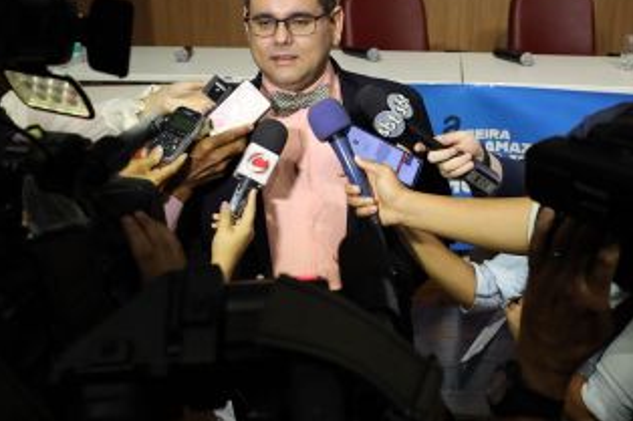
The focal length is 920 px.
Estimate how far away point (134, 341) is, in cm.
77.4
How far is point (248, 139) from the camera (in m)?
1.632
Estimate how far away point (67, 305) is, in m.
0.858
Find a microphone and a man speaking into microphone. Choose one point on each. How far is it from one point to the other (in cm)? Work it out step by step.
Microphone: at (404, 123), depth ≈ 160.0 cm
Man speaking into microphone: at (307, 160), depth ≈ 190.9 cm
Gap in the image plane ≈ 20.7 cm
Depth gap = 190.9 − 160.0 = 30.9 cm
Distance = √(gap in the image plane² + depth gap²) = √(20.7² + 30.9²) = 37.2 cm
